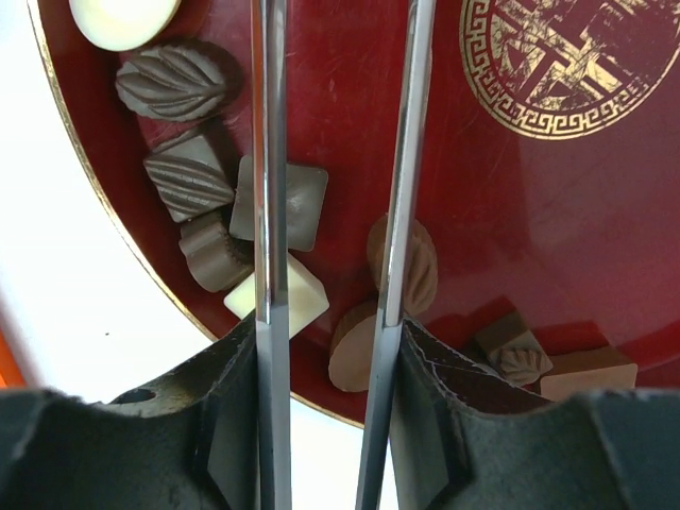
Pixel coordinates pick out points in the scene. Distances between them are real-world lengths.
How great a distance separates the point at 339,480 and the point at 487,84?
0.600ft

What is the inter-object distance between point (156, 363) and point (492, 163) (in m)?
0.153

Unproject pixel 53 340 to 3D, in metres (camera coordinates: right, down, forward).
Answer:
(-0.117, 0.035, 0.184)

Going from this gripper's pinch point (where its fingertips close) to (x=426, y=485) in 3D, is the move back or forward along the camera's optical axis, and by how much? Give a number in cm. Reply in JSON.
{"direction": "back", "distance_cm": 7.5}

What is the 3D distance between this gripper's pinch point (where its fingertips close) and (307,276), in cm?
1.5

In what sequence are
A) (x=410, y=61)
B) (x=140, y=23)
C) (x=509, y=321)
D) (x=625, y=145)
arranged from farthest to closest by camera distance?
(x=509, y=321)
(x=625, y=145)
(x=140, y=23)
(x=410, y=61)

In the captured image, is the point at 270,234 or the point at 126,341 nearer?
the point at 270,234

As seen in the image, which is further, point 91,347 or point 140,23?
point 91,347

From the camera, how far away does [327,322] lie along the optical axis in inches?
6.75

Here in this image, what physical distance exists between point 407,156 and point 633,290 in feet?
0.427

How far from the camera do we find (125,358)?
18.8 cm

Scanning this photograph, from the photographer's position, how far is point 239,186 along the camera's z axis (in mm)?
140

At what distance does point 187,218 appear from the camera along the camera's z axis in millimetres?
148

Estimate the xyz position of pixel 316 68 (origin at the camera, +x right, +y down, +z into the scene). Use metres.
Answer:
(-0.007, -0.057, 0.141)

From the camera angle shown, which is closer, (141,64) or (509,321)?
(141,64)

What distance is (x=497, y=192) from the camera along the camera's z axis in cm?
15.9

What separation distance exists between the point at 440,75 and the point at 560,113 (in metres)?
0.042

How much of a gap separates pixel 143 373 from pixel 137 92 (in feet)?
0.383

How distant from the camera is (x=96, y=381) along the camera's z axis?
7.59 inches

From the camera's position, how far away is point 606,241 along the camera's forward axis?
168 millimetres

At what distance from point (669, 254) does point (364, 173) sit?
0.388 feet

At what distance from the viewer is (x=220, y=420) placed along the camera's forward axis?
0.069 meters

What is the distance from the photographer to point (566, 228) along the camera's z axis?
0.165 meters

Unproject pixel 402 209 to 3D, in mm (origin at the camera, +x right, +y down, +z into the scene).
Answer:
(13, -10, 100)

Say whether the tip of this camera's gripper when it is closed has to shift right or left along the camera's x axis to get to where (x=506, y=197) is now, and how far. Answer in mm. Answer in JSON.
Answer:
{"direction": "right", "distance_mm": 61}

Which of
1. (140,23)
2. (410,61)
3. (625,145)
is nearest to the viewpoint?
(410,61)

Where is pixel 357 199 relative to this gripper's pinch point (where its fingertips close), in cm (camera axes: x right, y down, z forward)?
(1.0, -3.6, 0.9)
